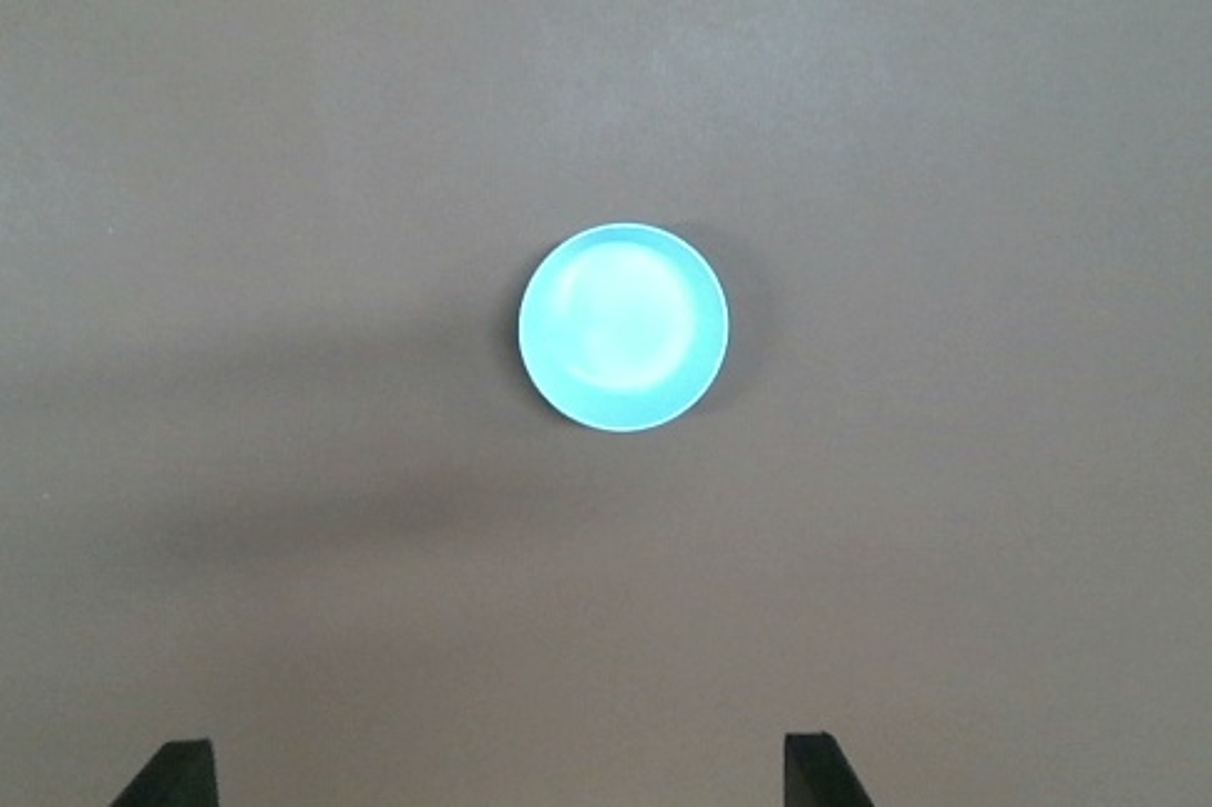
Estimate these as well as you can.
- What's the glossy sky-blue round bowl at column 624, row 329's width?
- around 12.5cm
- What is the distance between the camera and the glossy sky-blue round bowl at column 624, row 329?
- around 59.1cm
